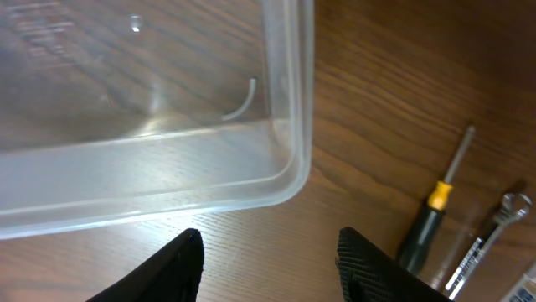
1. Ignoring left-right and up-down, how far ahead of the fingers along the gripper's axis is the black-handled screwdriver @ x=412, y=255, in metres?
It's 0.110 m.
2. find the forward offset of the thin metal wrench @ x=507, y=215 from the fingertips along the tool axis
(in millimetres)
Close to 133 mm.
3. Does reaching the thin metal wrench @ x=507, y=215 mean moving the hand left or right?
Easy: right.
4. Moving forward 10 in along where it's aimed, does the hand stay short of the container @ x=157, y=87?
No
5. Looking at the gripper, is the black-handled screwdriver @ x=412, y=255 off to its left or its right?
right
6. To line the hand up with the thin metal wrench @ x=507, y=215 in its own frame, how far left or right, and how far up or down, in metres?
The sideways and vertical offset from the gripper's axis to the thin metal wrench @ x=507, y=215 is 0.224 m to the right and 0.088 m down.
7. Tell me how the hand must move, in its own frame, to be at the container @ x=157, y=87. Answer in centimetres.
In the tool frame, the offset from the fingertips to the container @ x=157, y=87 is 8.1 cm to the left, 3.0 cm up and 12.8 cm forward.
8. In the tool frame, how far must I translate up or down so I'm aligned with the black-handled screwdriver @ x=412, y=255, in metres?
The up/down move of the end effector in its own frame that lines it up with the black-handled screwdriver @ x=412, y=255 is 0.116 m down.
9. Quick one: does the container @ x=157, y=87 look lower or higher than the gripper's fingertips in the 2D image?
In the 2D image, the container @ x=157, y=87 appears higher than the gripper's fingertips.
